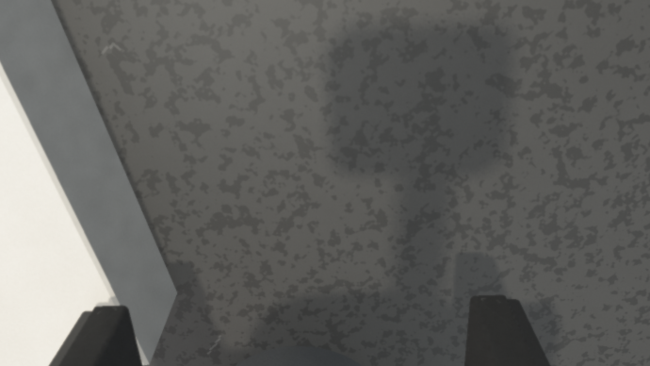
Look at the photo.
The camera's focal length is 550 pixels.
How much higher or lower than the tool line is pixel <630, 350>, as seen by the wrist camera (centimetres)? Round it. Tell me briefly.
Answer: Nudge it 4 centimeters down.
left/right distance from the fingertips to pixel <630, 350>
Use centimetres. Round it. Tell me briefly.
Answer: About 10 centimeters to the right.
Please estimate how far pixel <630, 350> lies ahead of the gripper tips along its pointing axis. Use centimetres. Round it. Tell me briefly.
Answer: About 4 centimeters along the axis.
